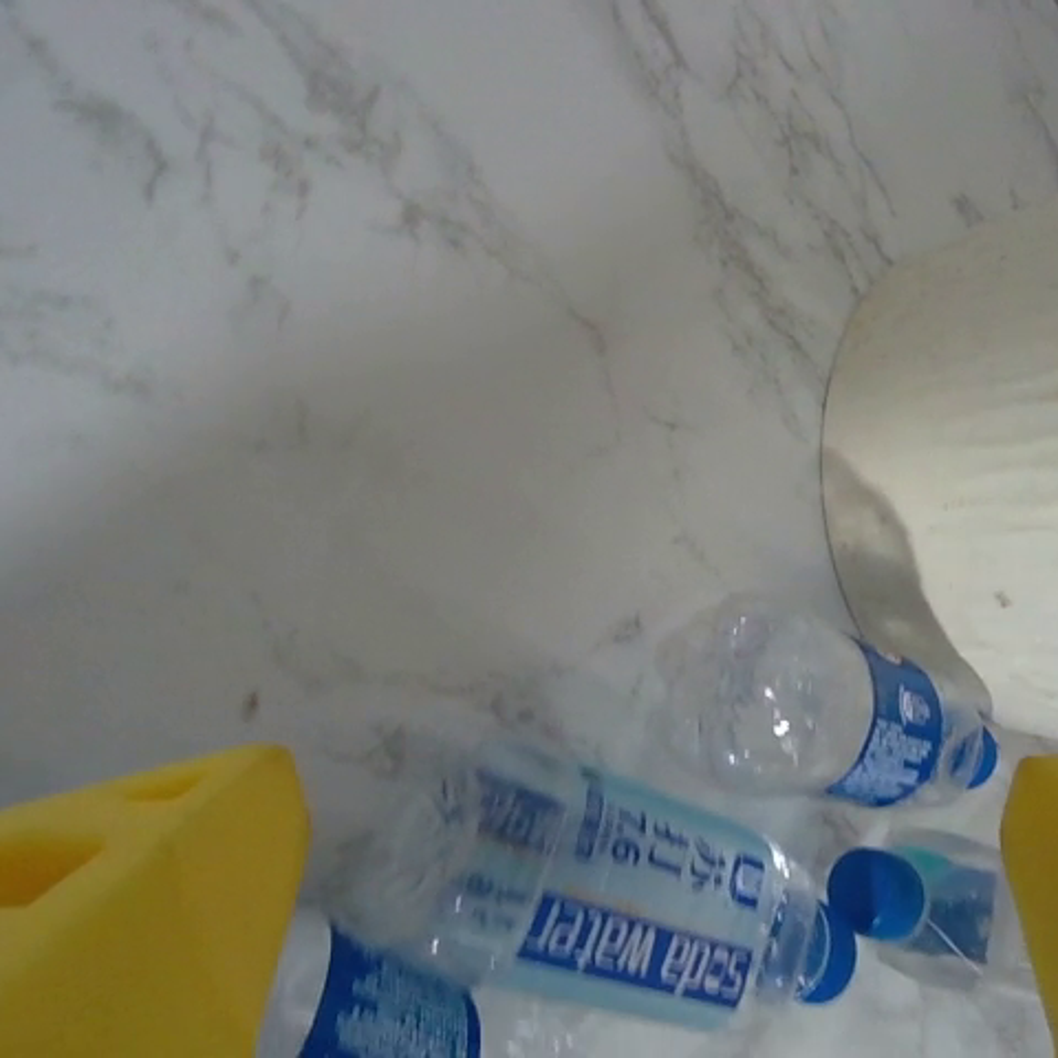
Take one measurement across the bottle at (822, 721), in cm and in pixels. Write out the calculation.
Real span ≈ 5.0 cm
Opposite edges: (803, 791), (848, 634)
Apparent span = √((848 - 803)² + (791 - 634)²) = 163 px
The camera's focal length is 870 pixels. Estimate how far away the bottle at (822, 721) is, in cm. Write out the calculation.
Distance = focal length · real span / apparent span = 870 · 5.0 / 163 = 26.7 cm
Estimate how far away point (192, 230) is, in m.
0.207
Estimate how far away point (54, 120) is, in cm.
19.1
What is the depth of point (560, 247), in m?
0.272
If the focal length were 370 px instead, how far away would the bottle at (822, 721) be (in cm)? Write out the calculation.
Distance = focal length · real span / apparent span = 370 · 5.0 / 163 = 11.3 cm
